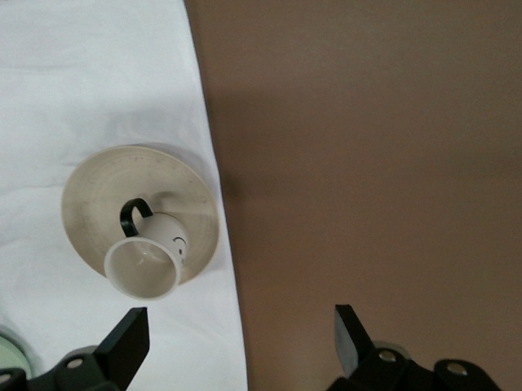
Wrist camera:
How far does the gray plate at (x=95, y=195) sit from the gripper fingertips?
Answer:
around 37.8 cm
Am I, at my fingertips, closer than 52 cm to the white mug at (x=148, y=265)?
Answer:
yes
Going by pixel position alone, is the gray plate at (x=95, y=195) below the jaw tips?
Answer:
no
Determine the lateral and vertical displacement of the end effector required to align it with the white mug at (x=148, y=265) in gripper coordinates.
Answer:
16.4 cm left, then 8.3 cm down
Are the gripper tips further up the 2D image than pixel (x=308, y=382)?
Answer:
yes
